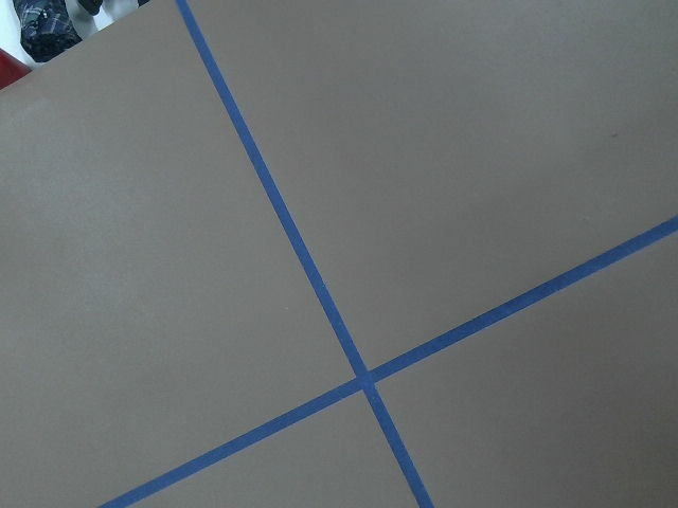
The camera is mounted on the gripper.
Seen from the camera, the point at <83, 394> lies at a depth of 42.1 centimeters.
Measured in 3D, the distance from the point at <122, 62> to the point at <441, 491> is 46.1 centimeters.
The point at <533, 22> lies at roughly 40.4 centimeters from the camera.
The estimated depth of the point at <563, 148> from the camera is 38.6 centimeters.
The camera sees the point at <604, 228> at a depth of 37.3 centimeters.
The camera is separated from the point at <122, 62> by 45.9 centimeters.
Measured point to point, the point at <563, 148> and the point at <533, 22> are 11.0 centimeters apart.
